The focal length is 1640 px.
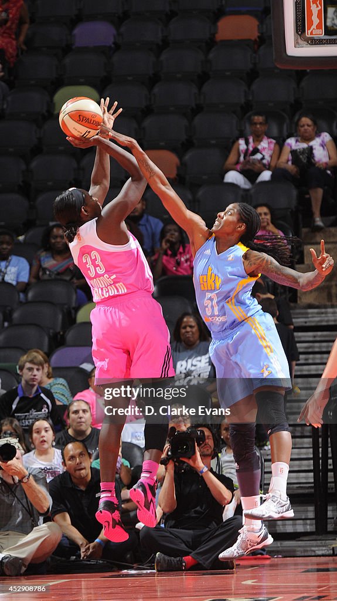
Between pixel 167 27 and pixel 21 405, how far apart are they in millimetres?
11027

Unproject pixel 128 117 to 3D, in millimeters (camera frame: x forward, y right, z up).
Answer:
(20560, -498, 2290)

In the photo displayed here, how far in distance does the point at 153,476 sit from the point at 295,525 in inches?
120

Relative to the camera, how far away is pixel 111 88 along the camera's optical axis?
69.6ft

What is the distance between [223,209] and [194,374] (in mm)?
5573

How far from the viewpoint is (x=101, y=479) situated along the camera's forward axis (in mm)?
9278

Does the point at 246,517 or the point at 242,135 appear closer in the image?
the point at 246,517

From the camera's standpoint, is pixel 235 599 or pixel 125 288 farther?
pixel 125 288

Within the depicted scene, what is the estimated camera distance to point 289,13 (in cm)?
852

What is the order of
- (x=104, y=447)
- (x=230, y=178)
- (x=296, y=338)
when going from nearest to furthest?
(x=104, y=447)
(x=296, y=338)
(x=230, y=178)

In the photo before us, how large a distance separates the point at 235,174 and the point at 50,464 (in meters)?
6.04

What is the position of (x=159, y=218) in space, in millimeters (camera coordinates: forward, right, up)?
(17747, -95, 883)

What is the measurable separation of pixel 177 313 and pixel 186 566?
108 inches

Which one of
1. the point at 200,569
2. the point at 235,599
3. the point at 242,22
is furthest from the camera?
the point at 242,22

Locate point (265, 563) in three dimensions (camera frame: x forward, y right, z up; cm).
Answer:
(1164, 69, -186)

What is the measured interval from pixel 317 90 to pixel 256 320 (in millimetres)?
11141

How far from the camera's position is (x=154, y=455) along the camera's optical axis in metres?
9.28

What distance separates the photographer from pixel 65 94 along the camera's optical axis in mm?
21583

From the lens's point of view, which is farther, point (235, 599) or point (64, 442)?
point (64, 442)

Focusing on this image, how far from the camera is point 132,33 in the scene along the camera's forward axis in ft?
75.1

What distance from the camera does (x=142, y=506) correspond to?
8866mm

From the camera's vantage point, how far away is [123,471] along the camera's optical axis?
39.2ft

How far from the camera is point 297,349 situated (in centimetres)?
1248
